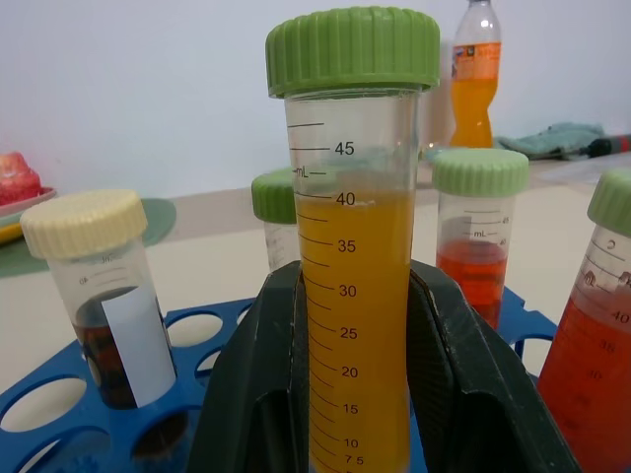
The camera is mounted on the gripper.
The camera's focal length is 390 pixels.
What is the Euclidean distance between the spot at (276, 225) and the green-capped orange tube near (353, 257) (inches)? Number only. 2.3
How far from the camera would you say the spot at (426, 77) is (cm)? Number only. 7.1
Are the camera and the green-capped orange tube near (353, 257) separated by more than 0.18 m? no
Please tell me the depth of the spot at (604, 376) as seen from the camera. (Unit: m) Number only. 0.101
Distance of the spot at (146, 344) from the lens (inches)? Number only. 5.5
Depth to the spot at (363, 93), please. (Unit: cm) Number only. 7.0
